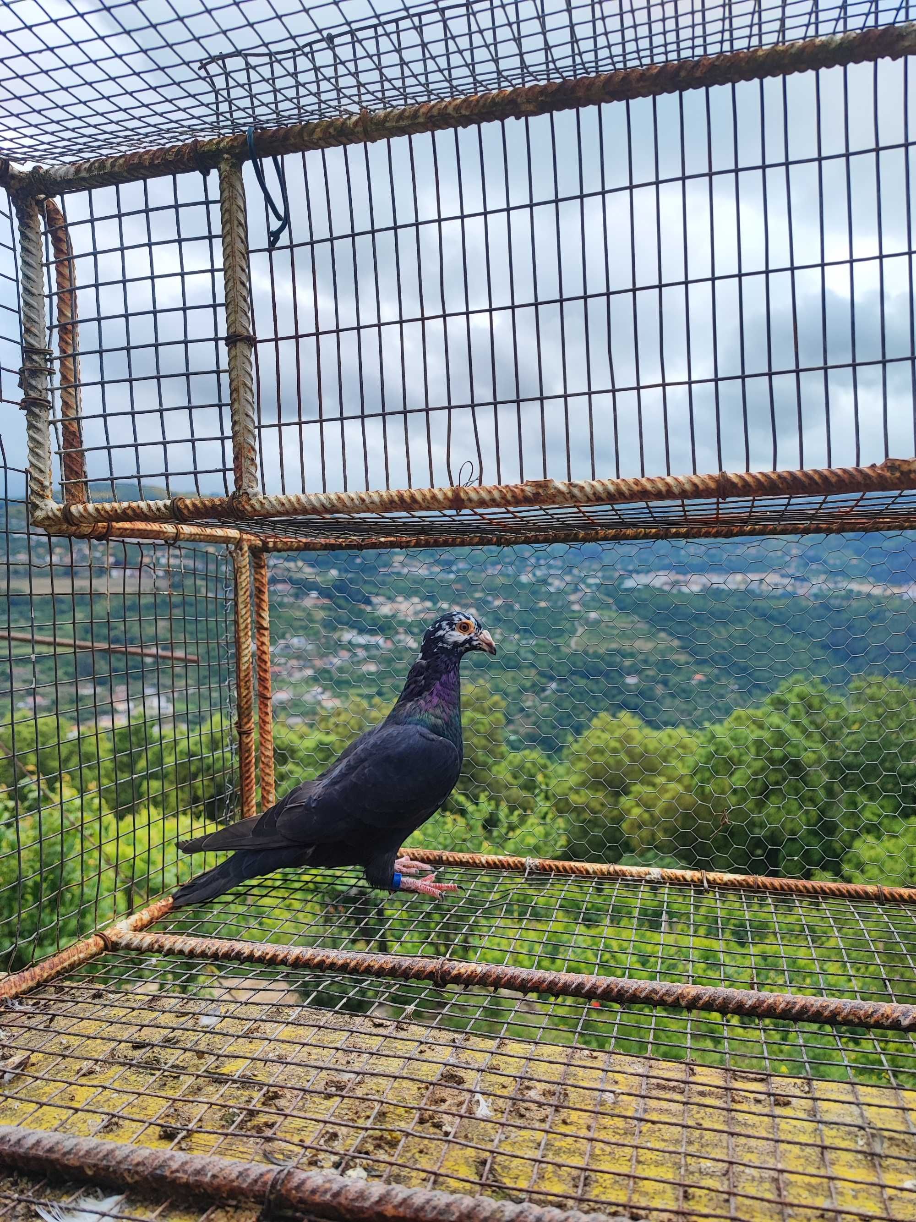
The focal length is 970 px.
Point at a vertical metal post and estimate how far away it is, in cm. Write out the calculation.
Position in the image: (237, 328)
Edge pixels: (227, 156), (240, 506)
Apparent span = sqrt((240 - 227)^2 + (506 - 156)^2) = 350 px
Actual span ≈ 33.7 cm
Depth = focal length * actual span / apparent span = 970 * 33.7 / 350 = 93.4 cm
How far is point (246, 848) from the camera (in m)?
1.066
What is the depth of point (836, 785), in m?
1.387
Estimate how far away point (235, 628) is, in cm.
128.3
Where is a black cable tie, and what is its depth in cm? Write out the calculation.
Position in the image: (266, 193)
Edge pixels: (252, 127), (281, 236)
Apparent span = sqrt((281 - 252)^2 + (236 - 127)^2) = 113 px
Actual span ≈ 11.1 cm
Depth = focal length * actual span / apparent span = 970 * 11.1 / 113 = 95.3 cm
